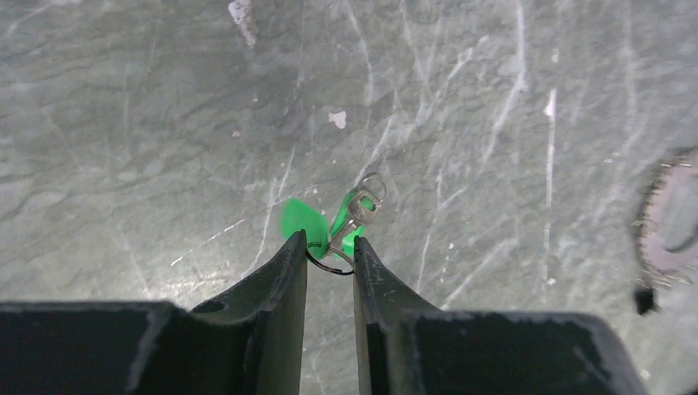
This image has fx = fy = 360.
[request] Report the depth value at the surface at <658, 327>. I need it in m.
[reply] About 0.417 metres.
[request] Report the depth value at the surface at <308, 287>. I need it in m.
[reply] About 0.089 metres.
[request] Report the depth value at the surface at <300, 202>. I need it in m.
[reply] About 0.232 metres.
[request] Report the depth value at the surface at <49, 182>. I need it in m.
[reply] About 0.184 metres.
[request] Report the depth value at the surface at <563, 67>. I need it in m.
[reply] About 0.277 metres.
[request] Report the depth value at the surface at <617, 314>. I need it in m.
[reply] About 0.383 metres.
